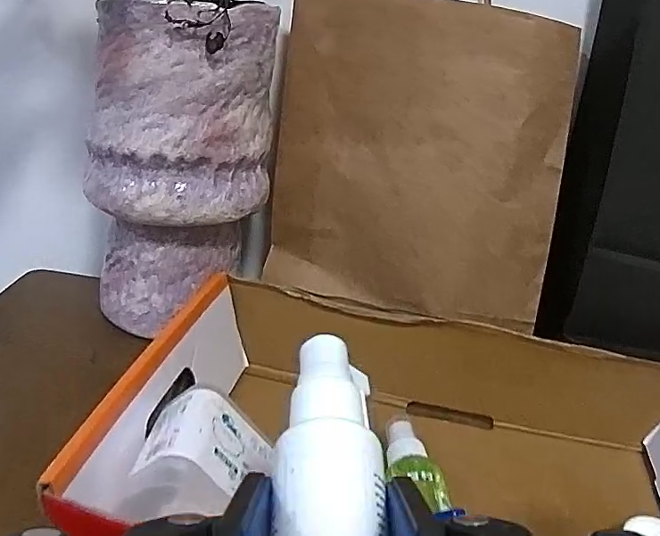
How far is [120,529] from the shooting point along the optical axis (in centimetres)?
21.7

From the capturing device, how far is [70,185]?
1.871 ft

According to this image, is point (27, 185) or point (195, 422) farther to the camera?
point (27, 185)

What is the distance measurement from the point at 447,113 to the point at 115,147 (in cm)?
22.4

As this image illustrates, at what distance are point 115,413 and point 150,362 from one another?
43mm

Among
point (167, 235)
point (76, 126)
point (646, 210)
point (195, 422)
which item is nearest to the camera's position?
point (195, 422)

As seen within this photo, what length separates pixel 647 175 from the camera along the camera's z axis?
39.9 cm

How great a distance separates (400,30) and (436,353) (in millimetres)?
224

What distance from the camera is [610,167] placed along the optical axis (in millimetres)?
400

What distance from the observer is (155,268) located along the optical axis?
45.9 centimetres

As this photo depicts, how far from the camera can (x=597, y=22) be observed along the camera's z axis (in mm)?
469

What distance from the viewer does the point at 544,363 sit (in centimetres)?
41.5

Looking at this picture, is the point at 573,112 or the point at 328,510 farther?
the point at 573,112

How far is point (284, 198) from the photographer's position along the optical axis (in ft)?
1.640

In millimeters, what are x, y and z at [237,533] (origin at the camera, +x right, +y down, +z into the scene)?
(-16, 45, 106)

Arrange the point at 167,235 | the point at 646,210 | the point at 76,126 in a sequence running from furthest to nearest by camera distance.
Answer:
the point at 76,126
the point at 167,235
the point at 646,210

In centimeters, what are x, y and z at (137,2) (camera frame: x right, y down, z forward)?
(-11.8, -16.6, 37.8)

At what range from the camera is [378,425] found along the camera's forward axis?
417mm

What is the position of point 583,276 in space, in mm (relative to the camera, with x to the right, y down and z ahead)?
(170, 3, 424)

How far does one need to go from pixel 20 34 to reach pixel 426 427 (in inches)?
18.67

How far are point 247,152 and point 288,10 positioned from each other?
137mm

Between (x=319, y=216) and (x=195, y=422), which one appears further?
(x=319, y=216)

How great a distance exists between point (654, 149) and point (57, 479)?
38.8cm
